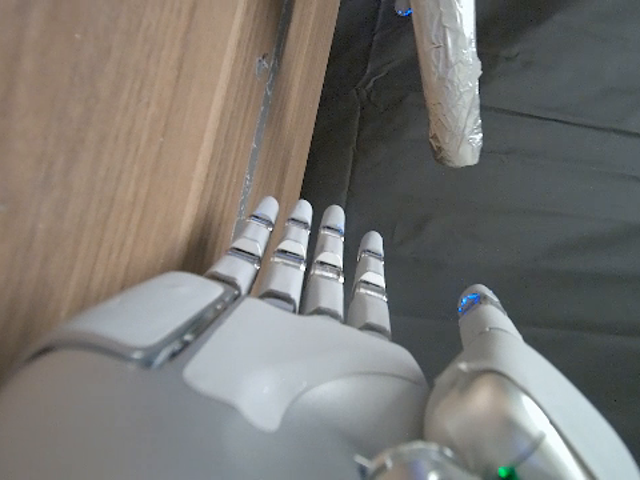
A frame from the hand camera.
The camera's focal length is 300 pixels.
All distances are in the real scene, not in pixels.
pixel [402, 311] to pixel [518, 246] dist	9.5 inches
pixel [131, 162] distance from lens	5.2 inches
pixel [402, 311] depth (from camera)	19.6 inches
